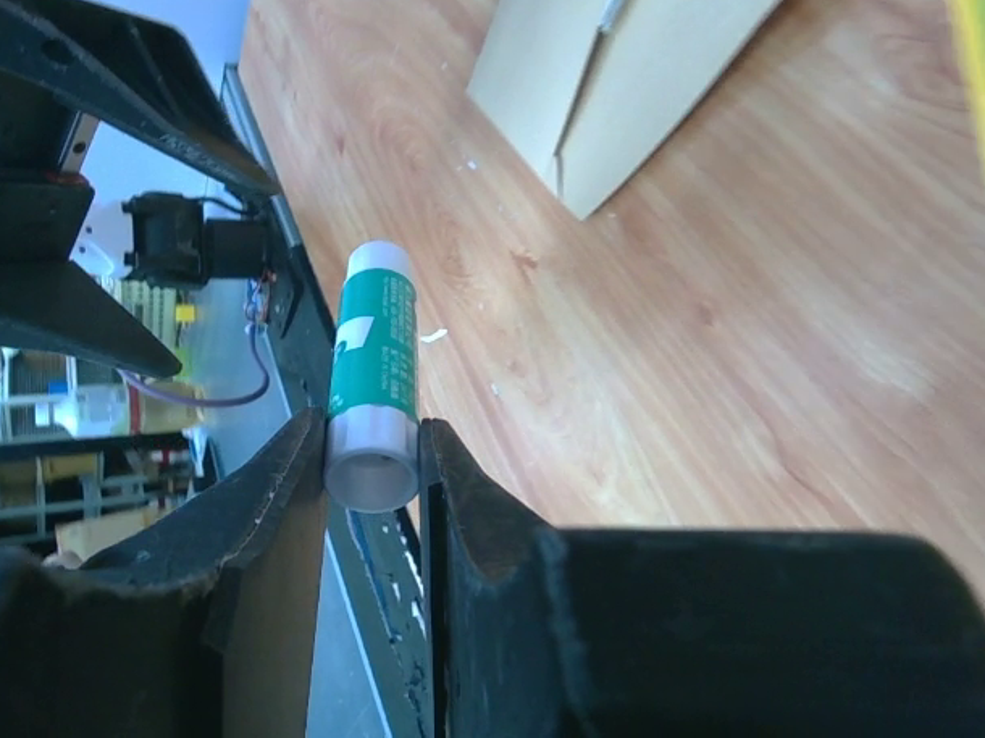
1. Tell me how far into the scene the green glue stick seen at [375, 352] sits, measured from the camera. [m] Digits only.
0.147
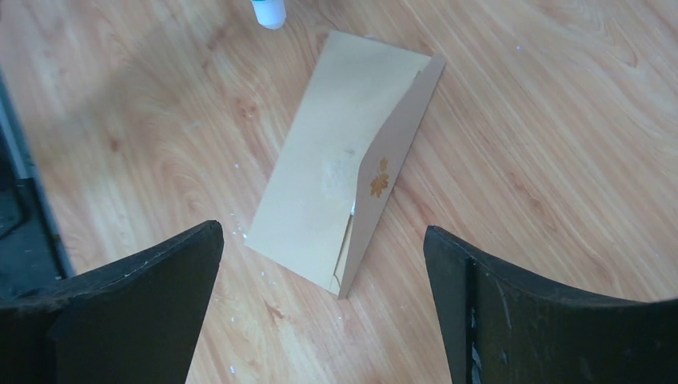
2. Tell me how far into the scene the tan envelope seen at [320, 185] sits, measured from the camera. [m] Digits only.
0.314
